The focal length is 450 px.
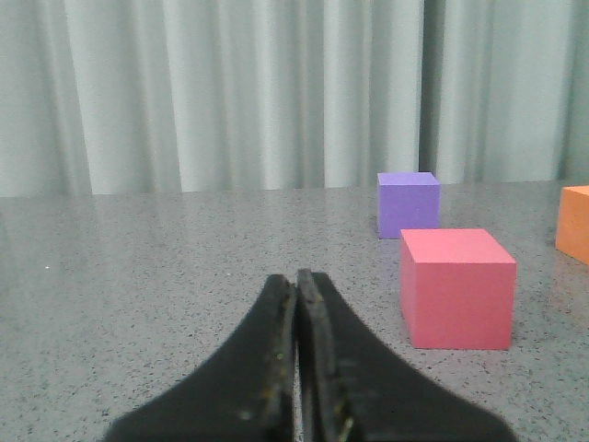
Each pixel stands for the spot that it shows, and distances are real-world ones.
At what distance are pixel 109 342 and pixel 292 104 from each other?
471 mm

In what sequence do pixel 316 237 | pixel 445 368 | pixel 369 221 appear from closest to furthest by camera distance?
pixel 445 368
pixel 316 237
pixel 369 221

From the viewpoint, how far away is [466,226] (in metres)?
0.52

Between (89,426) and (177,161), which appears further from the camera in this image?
(177,161)

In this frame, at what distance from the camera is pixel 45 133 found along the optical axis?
721 mm

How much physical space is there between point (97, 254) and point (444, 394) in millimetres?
474

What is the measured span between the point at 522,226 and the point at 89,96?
614 millimetres

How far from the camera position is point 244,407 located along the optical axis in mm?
60

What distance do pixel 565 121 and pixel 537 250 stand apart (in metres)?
0.36

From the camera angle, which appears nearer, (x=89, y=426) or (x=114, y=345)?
(x=89, y=426)

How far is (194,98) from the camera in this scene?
0.69 meters

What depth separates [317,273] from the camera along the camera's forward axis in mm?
120

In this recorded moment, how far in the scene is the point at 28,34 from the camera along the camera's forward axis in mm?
680

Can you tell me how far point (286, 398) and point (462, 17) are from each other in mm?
684

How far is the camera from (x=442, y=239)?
1.024ft

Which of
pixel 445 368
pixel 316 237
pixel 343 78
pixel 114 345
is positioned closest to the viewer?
pixel 445 368

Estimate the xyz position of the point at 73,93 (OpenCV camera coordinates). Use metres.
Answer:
(-0.339, -0.163, 0.695)

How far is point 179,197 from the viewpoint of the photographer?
69.4cm

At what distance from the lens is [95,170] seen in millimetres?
709

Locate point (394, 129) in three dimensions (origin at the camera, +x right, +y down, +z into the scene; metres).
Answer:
(0.154, -0.110, 0.702)

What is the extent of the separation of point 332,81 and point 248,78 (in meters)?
0.13

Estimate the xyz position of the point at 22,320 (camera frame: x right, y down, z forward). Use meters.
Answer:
(-0.210, 0.093, 0.351)

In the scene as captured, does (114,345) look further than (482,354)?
Yes
